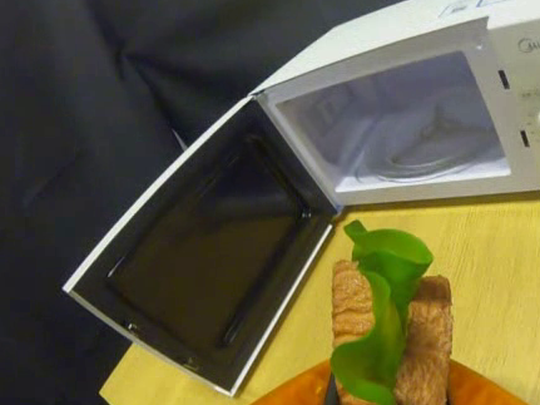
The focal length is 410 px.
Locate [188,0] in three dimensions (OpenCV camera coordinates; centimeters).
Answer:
(-22.4, -52.4, 82.9)

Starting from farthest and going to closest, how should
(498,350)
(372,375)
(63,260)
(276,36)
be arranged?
(63,260)
(276,36)
(498,350)
(372,375)

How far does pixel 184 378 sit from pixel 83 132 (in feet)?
3.361

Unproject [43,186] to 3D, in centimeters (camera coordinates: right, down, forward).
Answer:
(-77.3, -5.4, 119.6)

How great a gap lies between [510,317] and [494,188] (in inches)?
7.39

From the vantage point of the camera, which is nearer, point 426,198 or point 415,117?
point 426,198

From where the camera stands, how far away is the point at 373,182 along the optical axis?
536 mm

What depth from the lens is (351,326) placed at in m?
0.113

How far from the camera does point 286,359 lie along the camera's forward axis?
0.431 meters

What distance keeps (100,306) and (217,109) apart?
0.780m

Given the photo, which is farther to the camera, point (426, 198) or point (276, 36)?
point (276, 36)

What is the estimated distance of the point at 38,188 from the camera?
118.3 centimetres

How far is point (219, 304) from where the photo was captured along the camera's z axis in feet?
1.453

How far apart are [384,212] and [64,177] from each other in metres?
1.130

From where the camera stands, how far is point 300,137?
0.532 m

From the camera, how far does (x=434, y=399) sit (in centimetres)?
9.9

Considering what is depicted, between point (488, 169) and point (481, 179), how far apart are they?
1.7 centimetres

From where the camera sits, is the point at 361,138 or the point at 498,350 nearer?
the point at 498,350

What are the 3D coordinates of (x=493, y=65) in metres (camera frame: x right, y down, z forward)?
(0.199, -0.147, 0.309)

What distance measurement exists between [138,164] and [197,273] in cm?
98.3

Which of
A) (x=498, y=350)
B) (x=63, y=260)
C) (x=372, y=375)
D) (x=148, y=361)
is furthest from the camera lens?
(x=63, y=260)

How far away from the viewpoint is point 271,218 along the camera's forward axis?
506 mm

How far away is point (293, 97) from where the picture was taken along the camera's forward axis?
0.468 m
